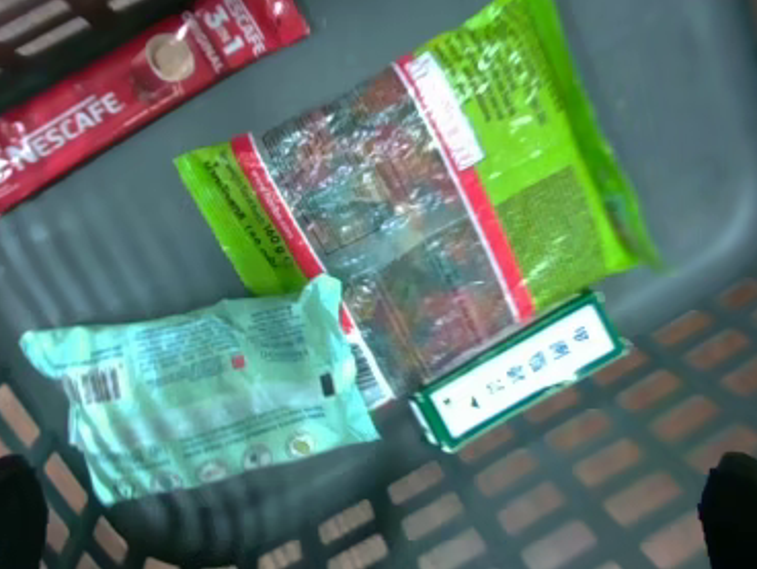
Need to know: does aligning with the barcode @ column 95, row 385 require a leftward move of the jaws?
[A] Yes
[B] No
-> [A]
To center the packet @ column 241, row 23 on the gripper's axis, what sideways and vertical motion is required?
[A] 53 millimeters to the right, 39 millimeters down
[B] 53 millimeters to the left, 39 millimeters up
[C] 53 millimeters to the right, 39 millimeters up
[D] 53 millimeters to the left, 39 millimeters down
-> [B]
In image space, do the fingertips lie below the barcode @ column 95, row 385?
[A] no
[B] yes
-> [B]
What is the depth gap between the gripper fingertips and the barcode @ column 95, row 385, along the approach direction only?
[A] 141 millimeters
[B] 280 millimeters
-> [A]
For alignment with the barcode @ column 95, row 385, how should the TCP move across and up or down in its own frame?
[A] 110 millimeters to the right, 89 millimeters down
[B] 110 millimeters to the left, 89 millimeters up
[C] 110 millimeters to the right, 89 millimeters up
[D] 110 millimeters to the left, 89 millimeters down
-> [D]
